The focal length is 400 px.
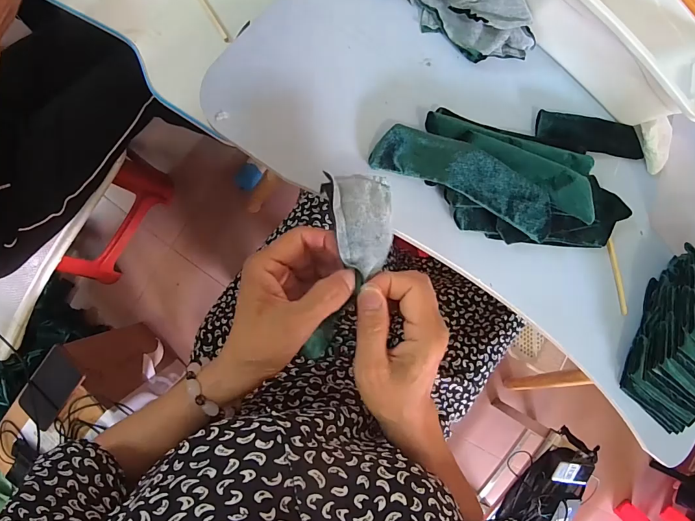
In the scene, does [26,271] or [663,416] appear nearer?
[663,416]

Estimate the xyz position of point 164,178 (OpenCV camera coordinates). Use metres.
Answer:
(-0.474, -0.215, 0.950)

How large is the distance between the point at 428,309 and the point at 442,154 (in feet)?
0.43

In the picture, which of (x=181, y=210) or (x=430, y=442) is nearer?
(x=430, y=442)

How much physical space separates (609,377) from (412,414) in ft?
0.89

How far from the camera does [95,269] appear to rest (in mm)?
850

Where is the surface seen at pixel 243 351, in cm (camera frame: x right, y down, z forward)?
(-7.1, 6.3, 26.2)

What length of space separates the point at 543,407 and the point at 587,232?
0.95 m

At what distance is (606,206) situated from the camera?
1.154 feet

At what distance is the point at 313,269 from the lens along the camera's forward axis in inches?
12.51

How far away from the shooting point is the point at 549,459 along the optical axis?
2.446ft

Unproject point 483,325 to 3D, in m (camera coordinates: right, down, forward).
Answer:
(0.207, 0.099, 0.581)

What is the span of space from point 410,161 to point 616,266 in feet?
0.88

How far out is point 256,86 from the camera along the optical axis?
32.3 cm

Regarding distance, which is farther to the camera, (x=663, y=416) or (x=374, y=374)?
(x=663, y=416)

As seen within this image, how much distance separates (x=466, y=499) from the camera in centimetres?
34.6

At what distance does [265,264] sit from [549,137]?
0.30 metres

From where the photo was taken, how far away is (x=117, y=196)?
83.6cm

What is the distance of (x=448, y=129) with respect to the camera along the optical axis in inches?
12.91

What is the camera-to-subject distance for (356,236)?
0.900 feet

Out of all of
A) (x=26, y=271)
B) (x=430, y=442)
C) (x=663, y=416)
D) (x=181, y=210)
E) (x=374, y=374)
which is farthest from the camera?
(x=181, y=210)

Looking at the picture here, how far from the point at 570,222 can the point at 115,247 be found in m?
0.93

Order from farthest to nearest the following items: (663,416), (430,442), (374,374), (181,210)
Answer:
(181,210), (663,416), (430,442), (374,374)
